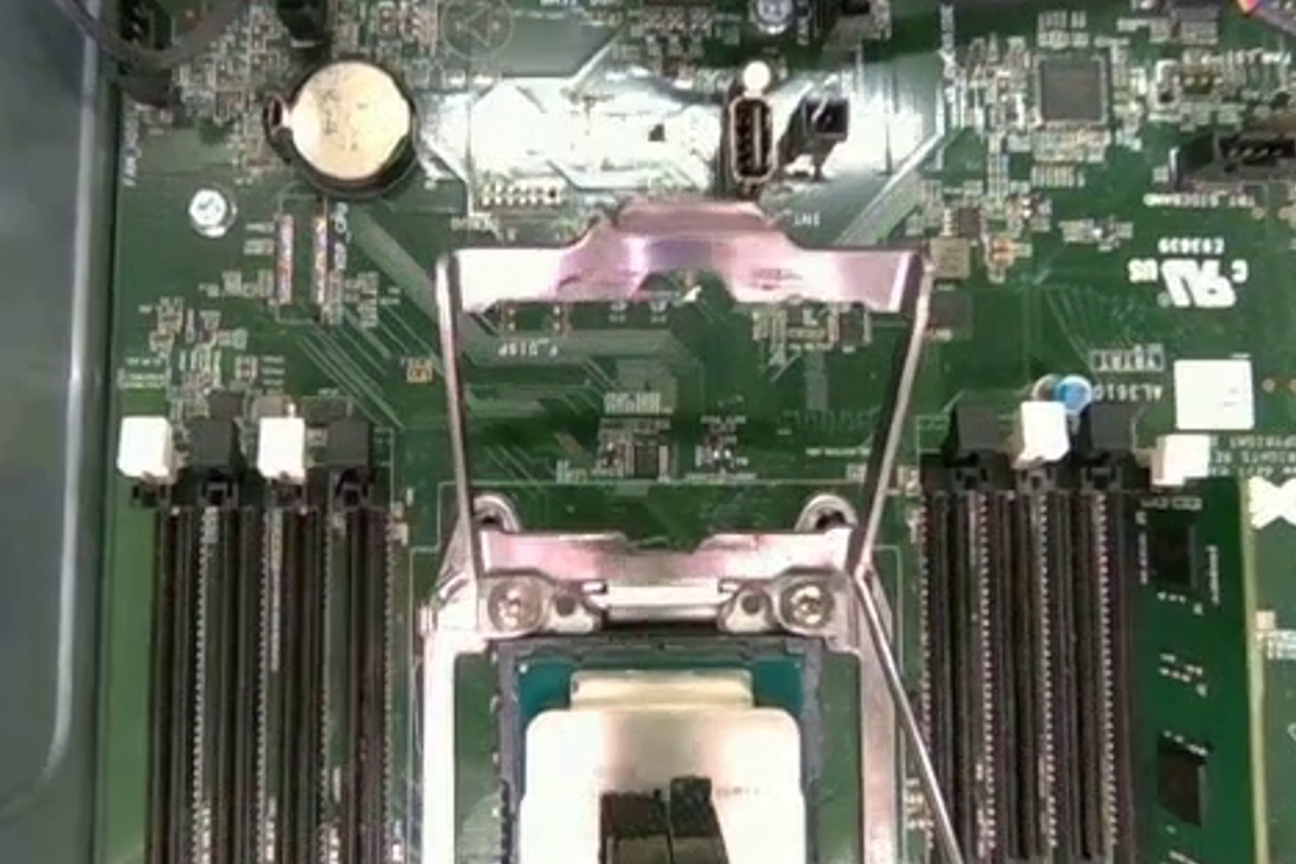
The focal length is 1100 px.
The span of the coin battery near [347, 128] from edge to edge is 2.1 cm.
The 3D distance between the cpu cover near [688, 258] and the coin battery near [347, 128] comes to 7.7 cm.
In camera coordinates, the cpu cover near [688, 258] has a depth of 12.9 cm.
